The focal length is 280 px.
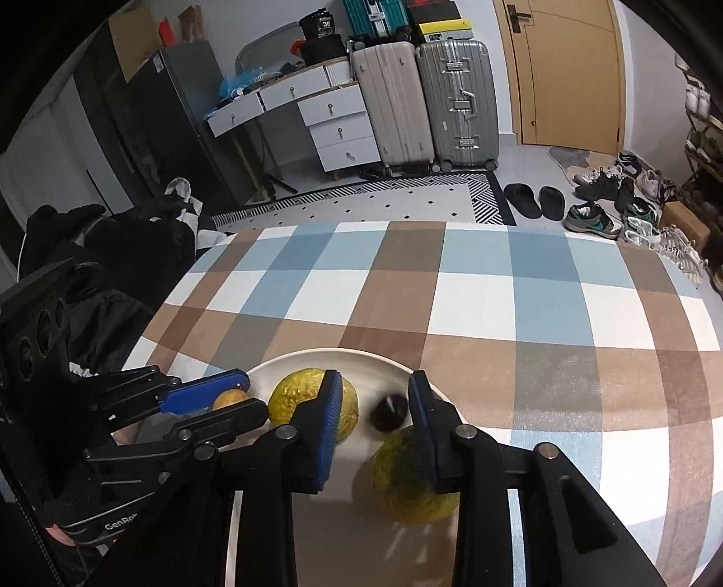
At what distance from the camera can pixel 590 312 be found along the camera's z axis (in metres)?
0.178

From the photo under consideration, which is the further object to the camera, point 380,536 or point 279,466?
point 380,536

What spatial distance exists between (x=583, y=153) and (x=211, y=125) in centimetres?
262.8

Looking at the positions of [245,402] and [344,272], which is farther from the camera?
[344,272]

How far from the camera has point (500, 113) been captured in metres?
1.415

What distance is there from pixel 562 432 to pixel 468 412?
6.6 cm

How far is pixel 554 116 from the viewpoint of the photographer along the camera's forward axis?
4.238ft

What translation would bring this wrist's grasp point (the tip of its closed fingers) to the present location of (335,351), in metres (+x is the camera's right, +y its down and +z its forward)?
(-0.027, -0.011, 0.054)

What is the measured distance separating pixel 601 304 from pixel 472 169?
150.3 cm

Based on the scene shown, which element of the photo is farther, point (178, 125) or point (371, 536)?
point (178, 125)

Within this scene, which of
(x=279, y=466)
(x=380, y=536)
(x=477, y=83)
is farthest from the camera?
(x=477, y=83)

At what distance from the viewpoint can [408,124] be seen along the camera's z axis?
1.250 meters

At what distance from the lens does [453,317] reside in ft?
0.689

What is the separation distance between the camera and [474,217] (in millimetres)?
1092

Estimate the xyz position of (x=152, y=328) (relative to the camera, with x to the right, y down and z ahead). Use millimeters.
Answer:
(-331, 24, 314)

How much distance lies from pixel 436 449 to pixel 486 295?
0.170 m

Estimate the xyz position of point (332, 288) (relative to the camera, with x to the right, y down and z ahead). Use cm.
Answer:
(-4.1, -2.3, 26.9)

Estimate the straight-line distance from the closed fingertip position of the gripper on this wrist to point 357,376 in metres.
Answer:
0.057

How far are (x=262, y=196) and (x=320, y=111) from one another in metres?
0.807

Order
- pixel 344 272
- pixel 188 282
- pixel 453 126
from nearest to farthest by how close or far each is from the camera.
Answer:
pixel 344 272 < pixel 188 282 < pixel 453 126

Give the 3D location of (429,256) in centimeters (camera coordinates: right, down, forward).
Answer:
(5.3, -5.4, 26.2)

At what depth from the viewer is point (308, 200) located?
153.9 cm

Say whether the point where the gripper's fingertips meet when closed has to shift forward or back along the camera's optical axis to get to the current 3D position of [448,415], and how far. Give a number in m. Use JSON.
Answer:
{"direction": "back", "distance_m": 0.041}

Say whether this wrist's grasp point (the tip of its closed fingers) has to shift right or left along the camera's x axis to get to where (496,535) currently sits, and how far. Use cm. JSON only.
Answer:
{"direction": "right", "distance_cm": 2.5}

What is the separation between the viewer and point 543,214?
3.315 feet

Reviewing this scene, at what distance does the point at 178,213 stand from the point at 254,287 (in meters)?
0.619

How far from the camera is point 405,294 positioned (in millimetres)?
238
